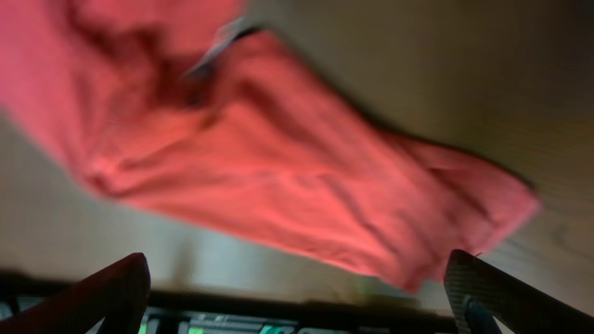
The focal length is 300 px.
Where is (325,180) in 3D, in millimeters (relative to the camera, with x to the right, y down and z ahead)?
(27, 13, 262)

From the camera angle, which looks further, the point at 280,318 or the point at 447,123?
the point at 280,318

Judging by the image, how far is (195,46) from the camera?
198 millimetres

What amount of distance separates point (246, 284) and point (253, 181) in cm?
15.8

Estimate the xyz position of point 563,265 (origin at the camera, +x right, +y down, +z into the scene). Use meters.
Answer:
(0.351, 0.130, 0.388)

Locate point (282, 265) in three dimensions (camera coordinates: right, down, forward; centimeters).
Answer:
(-1.3, 11.3, 33.8)

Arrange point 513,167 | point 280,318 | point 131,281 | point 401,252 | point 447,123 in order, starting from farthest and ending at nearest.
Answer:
point 280,318 → point 401,252 → point 513,167 → point 447,123 → point 131,281

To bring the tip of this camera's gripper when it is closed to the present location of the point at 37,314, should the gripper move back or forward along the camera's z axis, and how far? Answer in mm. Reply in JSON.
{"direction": "back", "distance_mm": 36}

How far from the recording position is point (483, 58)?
22.2 centimetres

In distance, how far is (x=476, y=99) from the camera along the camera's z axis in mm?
241

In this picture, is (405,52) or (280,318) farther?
(280,318)

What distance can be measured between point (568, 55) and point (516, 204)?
0.492 feet

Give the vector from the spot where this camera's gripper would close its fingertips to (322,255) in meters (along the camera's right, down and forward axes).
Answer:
(0.031, 0.062, 0.229)

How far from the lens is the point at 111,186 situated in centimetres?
25.3

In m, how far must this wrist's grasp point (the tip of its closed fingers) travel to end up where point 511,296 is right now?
0.057

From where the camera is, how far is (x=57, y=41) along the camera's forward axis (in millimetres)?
188

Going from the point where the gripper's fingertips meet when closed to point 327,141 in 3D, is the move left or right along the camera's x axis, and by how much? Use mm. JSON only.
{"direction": "right", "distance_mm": 27}

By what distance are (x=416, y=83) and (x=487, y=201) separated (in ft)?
0.521

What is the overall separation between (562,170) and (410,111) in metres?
0.184

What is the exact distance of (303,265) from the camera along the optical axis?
0.342 meters

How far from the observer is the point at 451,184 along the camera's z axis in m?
0.284

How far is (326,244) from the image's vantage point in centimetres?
31.6

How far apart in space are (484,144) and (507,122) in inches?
0.99

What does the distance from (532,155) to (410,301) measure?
240 mm

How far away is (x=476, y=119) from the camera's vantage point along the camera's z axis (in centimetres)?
25.1

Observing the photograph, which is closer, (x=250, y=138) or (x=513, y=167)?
(x=250, y=138)

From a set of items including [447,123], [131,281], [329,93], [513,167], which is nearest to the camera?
[131,281]
